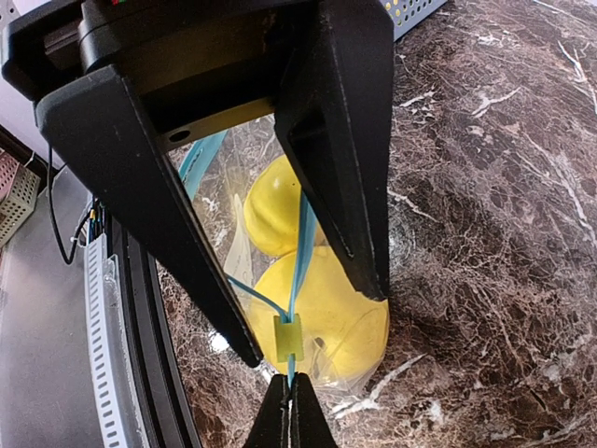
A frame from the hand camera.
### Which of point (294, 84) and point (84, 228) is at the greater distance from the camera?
Point (84, 228)

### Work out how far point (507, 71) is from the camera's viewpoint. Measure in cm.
25.4 centimetres

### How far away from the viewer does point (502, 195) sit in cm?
20.5 centimetres

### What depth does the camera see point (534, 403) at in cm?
13.4 centimetres

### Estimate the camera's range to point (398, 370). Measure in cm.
18.3 centimetres

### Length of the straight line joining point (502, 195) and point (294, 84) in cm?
19.9 centimetres

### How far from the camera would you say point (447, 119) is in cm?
25.8 centimetres

